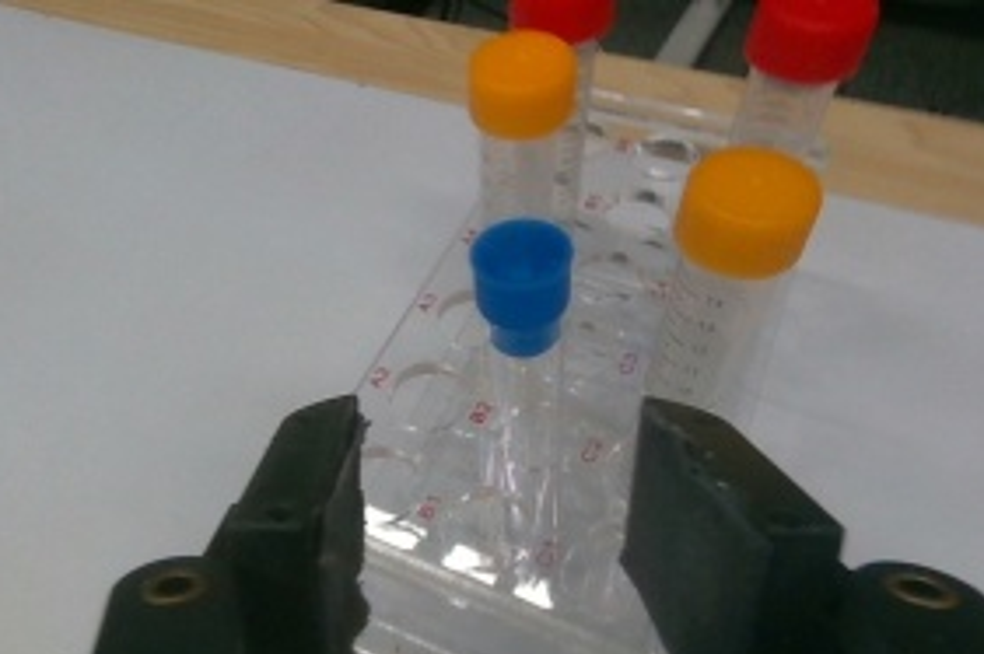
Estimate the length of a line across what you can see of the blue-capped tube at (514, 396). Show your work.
True size ≈ 6.3 cm
Edge pixels: (507, 574), (523, 218)
Size in the image = sqrt((523 - 507)^2 + (574 - 218)^2) = 356 px
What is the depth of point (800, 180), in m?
0.12
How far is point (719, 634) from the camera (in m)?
0.08
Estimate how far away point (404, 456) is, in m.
0.16
